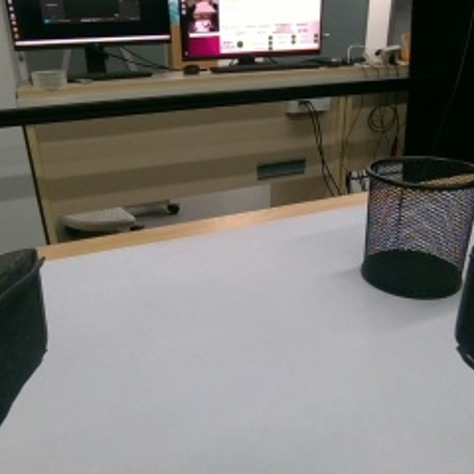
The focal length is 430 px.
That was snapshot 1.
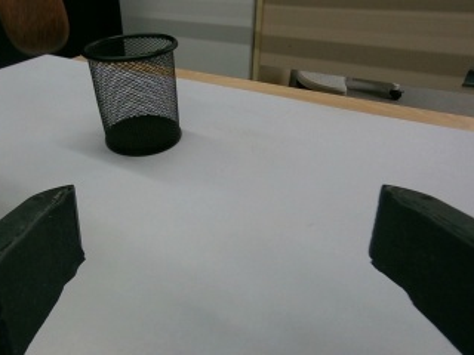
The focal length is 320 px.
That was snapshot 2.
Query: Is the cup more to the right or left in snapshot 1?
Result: right
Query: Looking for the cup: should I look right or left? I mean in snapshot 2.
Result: left
